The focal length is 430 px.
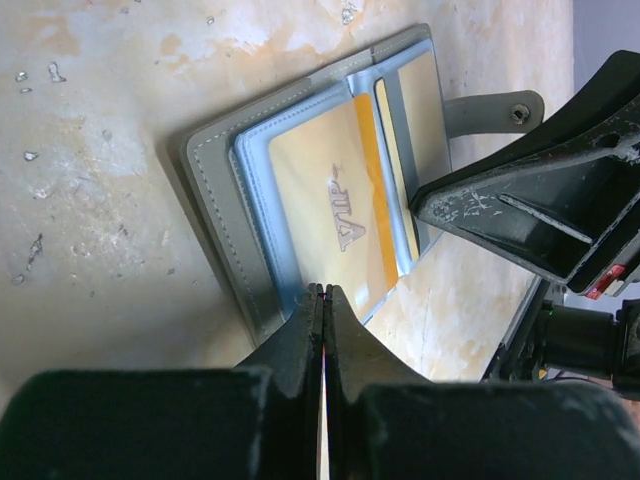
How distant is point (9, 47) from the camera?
0.09m

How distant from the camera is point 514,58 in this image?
0.33 m

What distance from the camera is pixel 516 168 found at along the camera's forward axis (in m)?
0.18

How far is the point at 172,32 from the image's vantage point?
0.11 m

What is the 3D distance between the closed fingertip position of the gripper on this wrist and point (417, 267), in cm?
9.8

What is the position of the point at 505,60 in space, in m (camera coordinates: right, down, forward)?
(0.138, -0.133, 0.317)

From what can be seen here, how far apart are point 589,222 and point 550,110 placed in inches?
11.46

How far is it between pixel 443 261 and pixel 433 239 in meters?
0.04

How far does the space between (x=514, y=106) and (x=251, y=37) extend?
14.5 cm

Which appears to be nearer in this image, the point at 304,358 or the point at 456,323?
the point at 304,358

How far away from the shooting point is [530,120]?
0.701 ft

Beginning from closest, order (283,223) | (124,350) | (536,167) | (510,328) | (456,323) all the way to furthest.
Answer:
(124,350), (283,223), (536,167), (456,323), (510,328)

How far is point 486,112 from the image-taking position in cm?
22.4

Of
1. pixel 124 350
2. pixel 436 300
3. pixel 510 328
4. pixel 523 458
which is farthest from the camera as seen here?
pixel 510 328

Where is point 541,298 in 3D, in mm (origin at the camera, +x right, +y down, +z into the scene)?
(218, 57, 420)

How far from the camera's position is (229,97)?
13.0 centimetres

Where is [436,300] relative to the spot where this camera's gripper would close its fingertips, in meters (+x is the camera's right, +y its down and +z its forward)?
(0.068, 0.017, 0.106)

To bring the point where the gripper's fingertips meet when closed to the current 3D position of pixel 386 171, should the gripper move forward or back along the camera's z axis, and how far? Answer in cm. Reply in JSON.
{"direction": "forward", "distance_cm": 3.1}

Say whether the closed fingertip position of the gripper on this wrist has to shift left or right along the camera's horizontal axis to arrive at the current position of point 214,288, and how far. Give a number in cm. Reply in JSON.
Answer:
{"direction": "left", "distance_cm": 3.3}

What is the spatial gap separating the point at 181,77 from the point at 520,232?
0.524ft

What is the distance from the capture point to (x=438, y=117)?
0.699 feet

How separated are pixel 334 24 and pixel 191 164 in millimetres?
90

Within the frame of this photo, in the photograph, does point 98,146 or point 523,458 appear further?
point 98,146

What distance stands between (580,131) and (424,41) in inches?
3.15

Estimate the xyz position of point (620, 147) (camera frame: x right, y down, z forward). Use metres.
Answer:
(0.118, -0.036, 0.167)

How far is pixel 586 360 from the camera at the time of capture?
1.259 feet

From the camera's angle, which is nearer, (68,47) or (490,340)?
(68,47)
